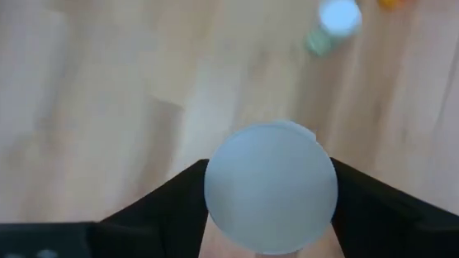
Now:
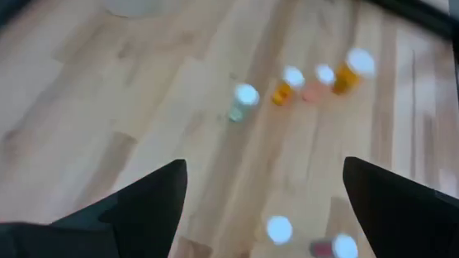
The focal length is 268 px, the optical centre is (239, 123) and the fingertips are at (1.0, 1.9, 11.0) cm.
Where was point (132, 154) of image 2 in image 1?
[183, 124]
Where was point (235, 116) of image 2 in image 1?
[319, 45]
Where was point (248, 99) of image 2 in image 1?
[339, 25]
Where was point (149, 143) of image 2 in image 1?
[201, 106]
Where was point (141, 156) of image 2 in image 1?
[194, 125]
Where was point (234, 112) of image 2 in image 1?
[316, 40]
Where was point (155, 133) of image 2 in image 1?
[205, 91]
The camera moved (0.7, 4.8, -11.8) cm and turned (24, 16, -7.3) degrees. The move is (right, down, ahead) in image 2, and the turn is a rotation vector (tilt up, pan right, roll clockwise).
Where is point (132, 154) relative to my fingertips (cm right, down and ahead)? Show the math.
Same point in image 1: (183, 124)
Lens distortion: small
Corrected for the turn = (183, 124) rotated by (-24, -16, 7.3) degrees = (79, 236)
Parallax in y = 236 - 154 = 82 px
Pixels from centre = 236 - 123 = 113 px
Depth = (focal length * move down - pixels from centre * move ahead) / parallax = (268 * 4.8 - 113 * (-11.8)) / 82 = (1286.4 - (-1333.4)) / 82 = 2619.8 / 82 = 31.9 cm
Right of the camera = (x - centre x) * depth / focal length = (132 - 239) * 31.9 / 268 = -12.7 cm
Down from the camera = (y - centre y) * depth / focal length = (154 - 123) * 31.9 / 268 = 3.7 cm
Offset = (right, down, depth) - fingertips = (-12.7, 3.7, 31.9) - (1.0, 1.9, 11.0) = (-13.7, 1.8, 20.9) cm
Would closing now pinch that exact spot? no
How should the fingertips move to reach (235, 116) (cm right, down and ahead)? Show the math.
Same point in image 1: (319, 45)
Lens distortion: small
Corrected for the turn = (319, 45) rotated by (-24, -16, 7.3) degrees = (242, 166)
Parallax in y = 166 - 116 = 50 px
Pixels from centre = 166 - 123 = 43 px
Depth = (focal length * move down - pixels from centre * move ahead) / parallax = (268 * 4.8 - 43 * (-11.8)) / 50 = (1286.4 - (-507.4)) / 50 = 1793.8 / 50 = 35.9 cm
Right of the camera = (x - centre x) * depth / focal length = (235 - 239) * 35.9 / 268 = -0.5 cm
Down from the camera = (y - centre y) * depth / focal length = (116 - 123) * 35.9 / 268 = -0.9 cm
Offset = (right, down, depth) - fingertips = (-0.5, -0.9, 35.9) - (1.0, 1.9, 11.0) = (-1.5, -2.8, 24.9) cm
Would closing now pinch that exact spot? no
